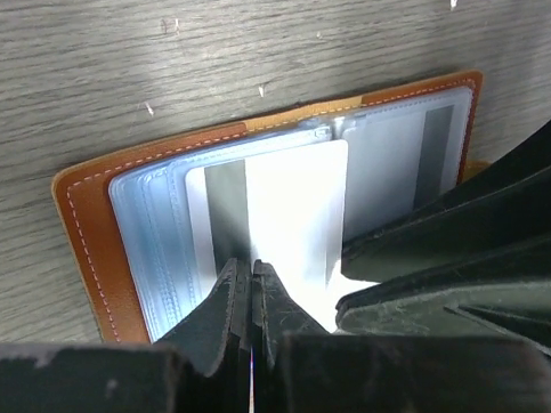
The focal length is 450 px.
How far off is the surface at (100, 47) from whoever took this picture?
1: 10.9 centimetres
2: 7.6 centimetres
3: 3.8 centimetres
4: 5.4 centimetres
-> 1
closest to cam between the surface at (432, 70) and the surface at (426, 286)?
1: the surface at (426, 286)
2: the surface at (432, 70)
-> 1
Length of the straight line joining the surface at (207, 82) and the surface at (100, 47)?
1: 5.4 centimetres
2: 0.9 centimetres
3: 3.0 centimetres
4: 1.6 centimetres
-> 3
